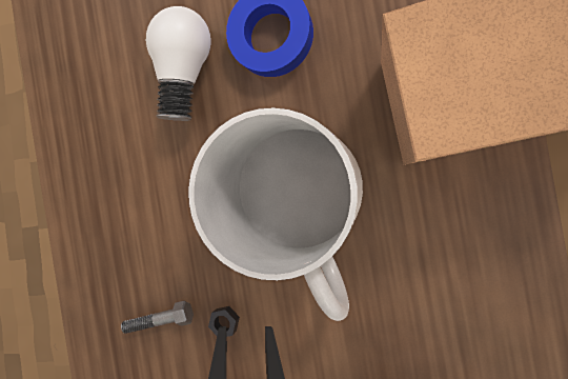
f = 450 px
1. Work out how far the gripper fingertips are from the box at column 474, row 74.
14.7 centimetres
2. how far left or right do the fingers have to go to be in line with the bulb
4.3 centimetres left
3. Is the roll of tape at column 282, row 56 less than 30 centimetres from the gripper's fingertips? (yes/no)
yes
